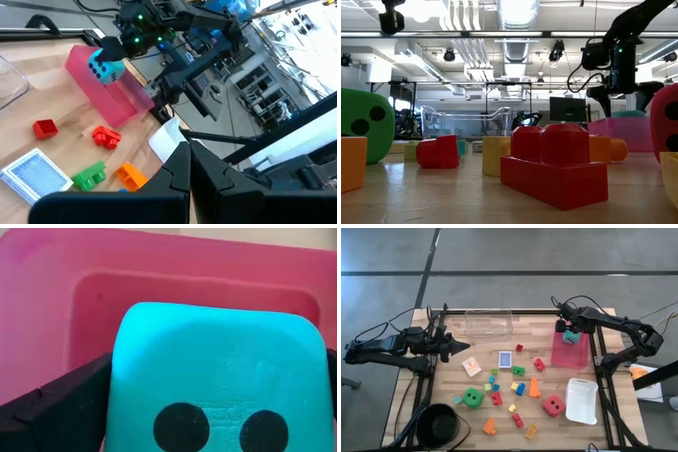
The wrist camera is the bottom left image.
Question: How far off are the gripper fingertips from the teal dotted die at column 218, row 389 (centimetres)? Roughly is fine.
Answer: 3

